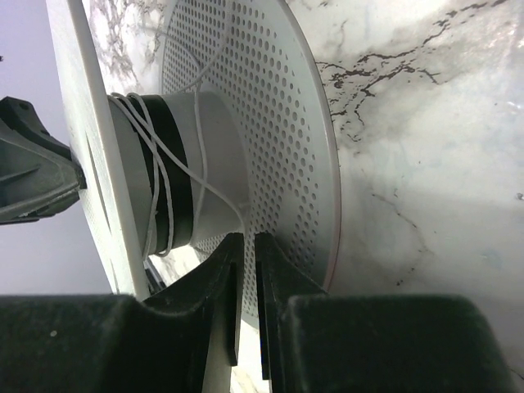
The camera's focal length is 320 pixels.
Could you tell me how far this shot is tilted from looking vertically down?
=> 62°
